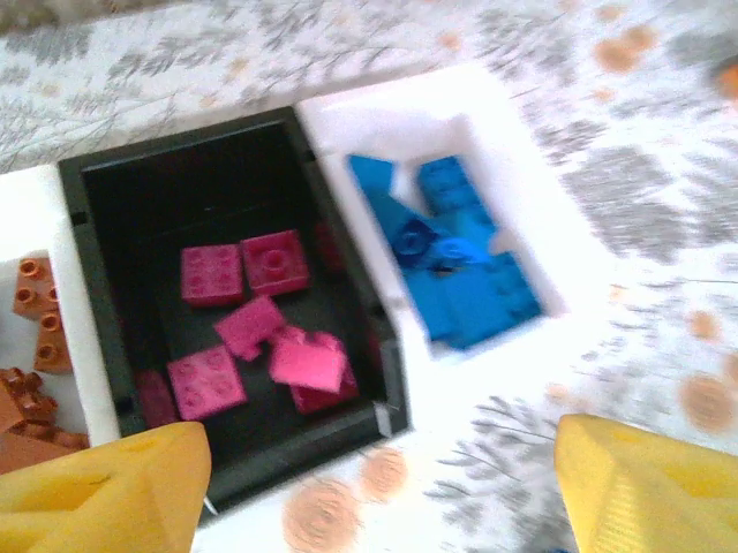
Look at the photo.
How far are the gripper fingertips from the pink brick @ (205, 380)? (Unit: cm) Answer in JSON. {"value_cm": 17.1}
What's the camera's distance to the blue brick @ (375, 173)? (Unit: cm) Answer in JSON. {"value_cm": 28.3}
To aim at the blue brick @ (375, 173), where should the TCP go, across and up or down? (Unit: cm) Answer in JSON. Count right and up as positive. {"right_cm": -0.1, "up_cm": 0.7}
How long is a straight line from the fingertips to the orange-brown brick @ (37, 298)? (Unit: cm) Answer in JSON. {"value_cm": 23.7}
